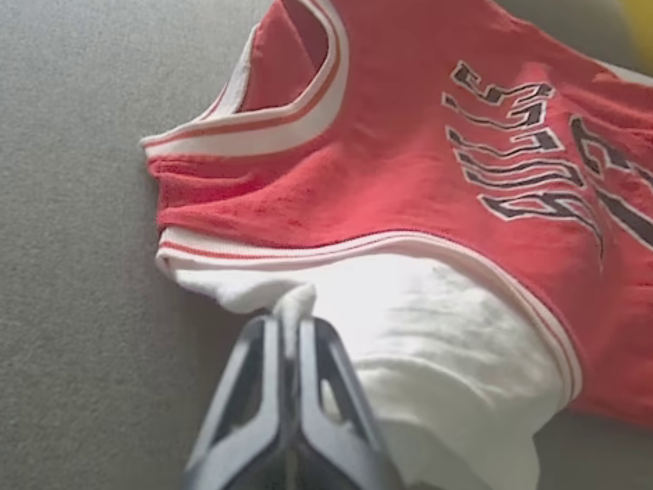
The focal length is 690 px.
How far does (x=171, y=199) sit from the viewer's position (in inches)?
9.91

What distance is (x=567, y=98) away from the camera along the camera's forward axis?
0.397m

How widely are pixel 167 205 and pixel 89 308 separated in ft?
0.168

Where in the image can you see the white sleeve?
(425, 347)

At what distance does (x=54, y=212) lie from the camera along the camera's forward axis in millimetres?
236

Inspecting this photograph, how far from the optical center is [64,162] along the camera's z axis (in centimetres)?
25.2

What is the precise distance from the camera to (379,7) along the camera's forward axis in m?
0.349

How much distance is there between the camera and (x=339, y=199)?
0.848 ft

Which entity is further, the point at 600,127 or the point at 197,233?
the point at 600,127

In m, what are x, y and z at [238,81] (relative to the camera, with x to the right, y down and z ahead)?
(-0.039, -0.072, 0.299)

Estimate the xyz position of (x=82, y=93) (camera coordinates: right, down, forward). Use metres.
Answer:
(-0.103, -0.064, 0.280)

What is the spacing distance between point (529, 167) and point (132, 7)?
0.209 meters

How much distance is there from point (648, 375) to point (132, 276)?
0.669 ft

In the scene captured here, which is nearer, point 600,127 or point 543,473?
point 543,473

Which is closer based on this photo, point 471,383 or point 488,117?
point 471,383

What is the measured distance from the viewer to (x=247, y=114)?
272mm

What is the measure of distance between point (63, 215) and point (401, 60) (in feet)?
0.621

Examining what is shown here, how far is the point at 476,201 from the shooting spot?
27.6cm
